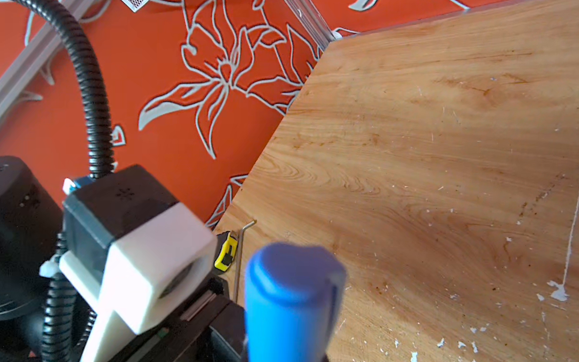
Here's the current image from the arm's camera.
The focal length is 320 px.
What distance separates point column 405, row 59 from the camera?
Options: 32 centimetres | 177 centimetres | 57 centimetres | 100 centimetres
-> 57 centimetres
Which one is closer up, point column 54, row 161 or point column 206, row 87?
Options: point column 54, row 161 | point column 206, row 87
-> point column 54, row 161
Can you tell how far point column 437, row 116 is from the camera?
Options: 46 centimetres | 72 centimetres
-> 46 centimetres
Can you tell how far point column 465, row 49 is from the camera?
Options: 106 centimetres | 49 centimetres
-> 49 centimetres
